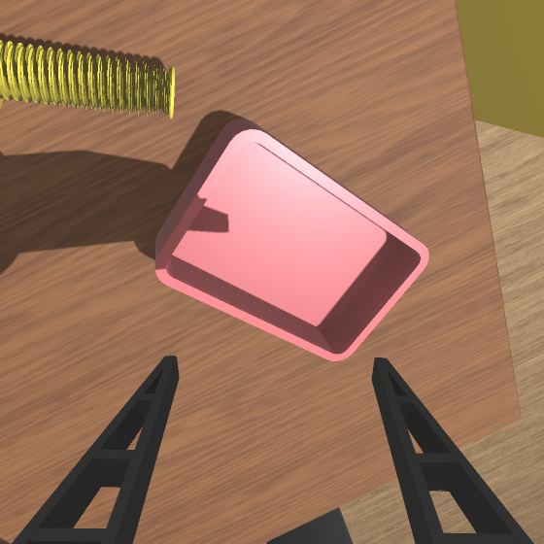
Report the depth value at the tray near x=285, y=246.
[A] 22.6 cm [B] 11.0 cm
[A]

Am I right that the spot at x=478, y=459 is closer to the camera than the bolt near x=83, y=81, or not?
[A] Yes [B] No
[B]

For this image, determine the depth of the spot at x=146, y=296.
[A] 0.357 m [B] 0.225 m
[B]

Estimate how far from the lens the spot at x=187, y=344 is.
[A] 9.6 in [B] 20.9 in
[A]

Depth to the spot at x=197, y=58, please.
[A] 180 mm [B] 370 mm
[A]

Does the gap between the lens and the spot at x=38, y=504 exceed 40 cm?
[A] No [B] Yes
[A]

